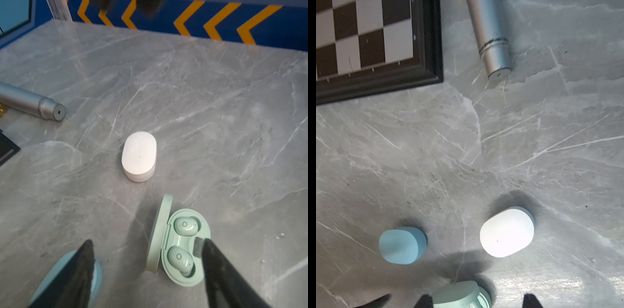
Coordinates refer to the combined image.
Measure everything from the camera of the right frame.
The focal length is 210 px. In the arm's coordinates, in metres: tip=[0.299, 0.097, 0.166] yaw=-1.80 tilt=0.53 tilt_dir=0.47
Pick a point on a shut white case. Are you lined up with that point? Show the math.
Shut white case: pixel (506, 233)
Where the gripper would land: (520, 228)
Error right in the image ≈ -0.013 m
Error up in the image ≈ -0.005 m
Image right, in the arm's axes = (cos(yaw), sin(yaw)) = (cos(-1.80), sin(-1.80)) = (-0.227, -0.974)
Image up, in the arm's axes = (-sin(yaw), cos(yaw)) = (0.974, -0.227)
Move = error right × image right + error up × image up = -0.013 × (-0.227, -0.974) + (-0.005) × (0.974, -0.227) = (-0.002, 0.014) m
New position = tip + move = (0.299, 0.097) + (-0.002, 0.014) = (0.297, 0.111) m
Length of the move = √((-0.002)² + 0.014²) = 0.014 m
Lined up (within 0.02 m)? 0.014 < 0.02, so yes
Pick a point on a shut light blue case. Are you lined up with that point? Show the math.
Shut light blue case: pixel (402, 244)
Where the gripper would land: (520, 228)
Error right in the image ≈ -0.141 m
Error up in the image ≈ -0.030 m
Image right, in the arm's axes = (cos(yaw), sin(yaw)) = (cos(-1.80), sin(-1.80)) = (-0.227, -0.974)
Image up, in the arm's axes = (-sin(yaw), cos(yaw)) = (0.974, -0.227)
Move = error right × image right + error up × image up = -0.141 × (-0.227, -0.974) + (-0.030) × (0.974, -0.227) = (0.003, 0.144) m
New position = tip + move = (0.299, 0.097) + (0.003, 0.144) = (0.302, 0.241) m
Length of the move = √(0.003² + 0.144²) = 0.144 m
Lined up (within 0.02 m)? 0.144 ≥ 0.02, so no
